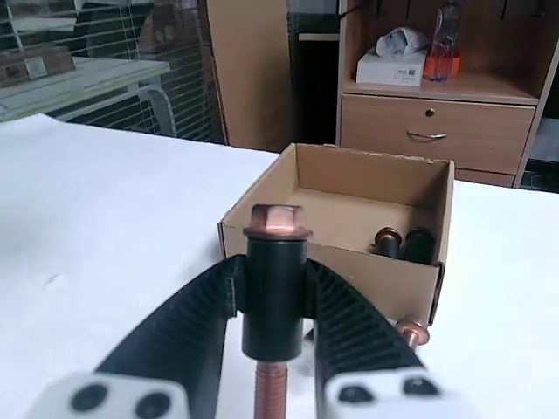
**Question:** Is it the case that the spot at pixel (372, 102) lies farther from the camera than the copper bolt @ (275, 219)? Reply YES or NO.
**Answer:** YES.

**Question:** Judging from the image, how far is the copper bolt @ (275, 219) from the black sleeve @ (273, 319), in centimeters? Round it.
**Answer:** Roughly 3 centimeters in a straight line.

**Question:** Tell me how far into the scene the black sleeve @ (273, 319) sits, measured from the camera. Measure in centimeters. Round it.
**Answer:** About 13 centimeters.

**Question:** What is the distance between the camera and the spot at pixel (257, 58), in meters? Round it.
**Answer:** Depth: 1.34 meters.

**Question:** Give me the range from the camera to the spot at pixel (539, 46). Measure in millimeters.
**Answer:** About 1053 millimeters from the camera.

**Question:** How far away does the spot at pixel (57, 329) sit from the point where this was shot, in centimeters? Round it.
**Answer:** Estimated at 27 centimeters.

